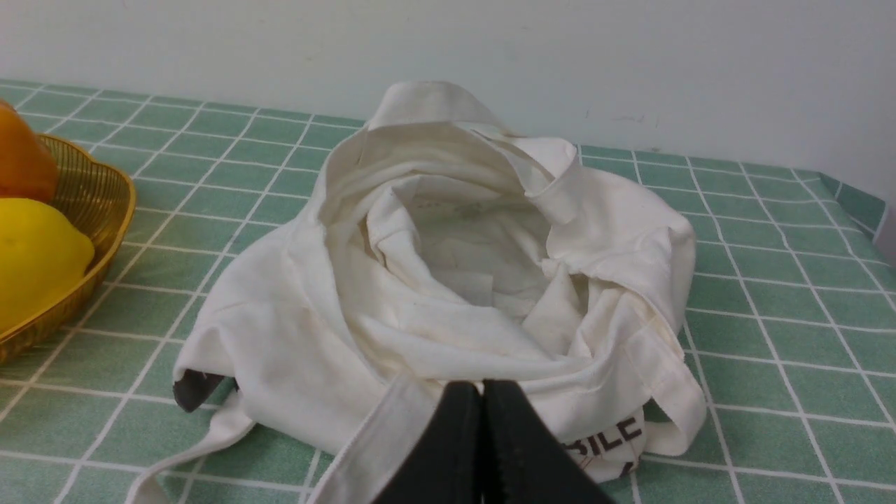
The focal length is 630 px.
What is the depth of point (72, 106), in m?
0.525
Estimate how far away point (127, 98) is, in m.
0.546
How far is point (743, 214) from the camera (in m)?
0.499
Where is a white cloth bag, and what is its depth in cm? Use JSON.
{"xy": [474, 261], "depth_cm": 37.5}
